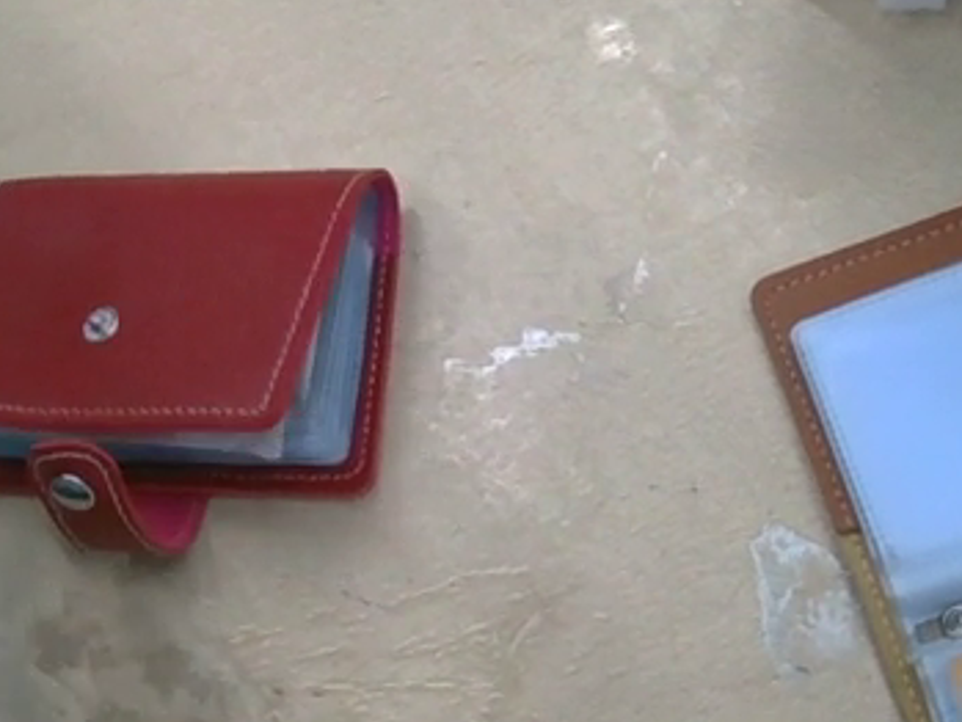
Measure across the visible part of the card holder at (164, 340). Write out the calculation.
True span ≈ 8.5 cm
Opposite edges: (161, 178), (171, 553)
Span in pixels = sqrt((171 - 161)^2 + (553 - 178)^2) = 375 px
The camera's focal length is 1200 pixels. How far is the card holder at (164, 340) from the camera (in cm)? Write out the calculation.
Distance = focal length * true span / span in pixels = 1200 * 8.5 / 375 = 27.2 cm
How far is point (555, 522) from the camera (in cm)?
25.6
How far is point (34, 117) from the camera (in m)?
0.32
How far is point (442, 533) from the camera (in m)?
0.26
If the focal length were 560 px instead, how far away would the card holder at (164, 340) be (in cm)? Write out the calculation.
Distance = focal length * true span / span in pixels = 560 * 8.5 / 375 = 12.7 cm
